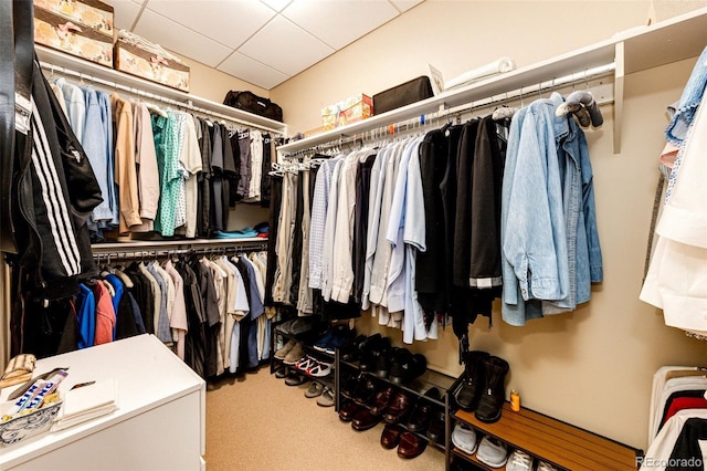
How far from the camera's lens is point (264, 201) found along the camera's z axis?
2516mm

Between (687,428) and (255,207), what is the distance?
293 cm

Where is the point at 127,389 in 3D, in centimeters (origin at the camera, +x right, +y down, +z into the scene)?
(-69, 47, 89)

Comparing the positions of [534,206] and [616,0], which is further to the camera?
[616,0]

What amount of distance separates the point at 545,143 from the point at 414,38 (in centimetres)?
133

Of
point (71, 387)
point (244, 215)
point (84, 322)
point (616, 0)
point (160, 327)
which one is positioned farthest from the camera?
point (244, 215)

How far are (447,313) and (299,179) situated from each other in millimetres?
1258

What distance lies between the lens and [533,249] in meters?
1.02

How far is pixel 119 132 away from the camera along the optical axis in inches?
68.8

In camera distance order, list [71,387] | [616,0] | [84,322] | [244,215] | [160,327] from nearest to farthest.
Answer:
[71,387]
[616,0]
[84,322]
[160,327]
[244,215]

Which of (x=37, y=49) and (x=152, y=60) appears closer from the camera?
(x=37, y=49)

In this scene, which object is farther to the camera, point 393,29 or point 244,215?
point 244,215

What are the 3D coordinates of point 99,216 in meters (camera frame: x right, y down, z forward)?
(-1.39, -0.11, 1.59)

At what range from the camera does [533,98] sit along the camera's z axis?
1.41 m

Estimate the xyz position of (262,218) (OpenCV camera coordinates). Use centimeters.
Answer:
(-93, -17, 295)

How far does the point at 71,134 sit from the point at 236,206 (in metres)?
1.69

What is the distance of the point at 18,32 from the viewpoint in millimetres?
613

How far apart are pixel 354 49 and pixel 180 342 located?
2.51 metres

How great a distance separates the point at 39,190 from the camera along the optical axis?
2.75 ft

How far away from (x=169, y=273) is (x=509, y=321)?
6.77 ft

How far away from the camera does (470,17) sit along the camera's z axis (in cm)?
168

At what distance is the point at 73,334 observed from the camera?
148 cm

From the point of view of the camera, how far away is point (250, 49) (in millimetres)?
2371
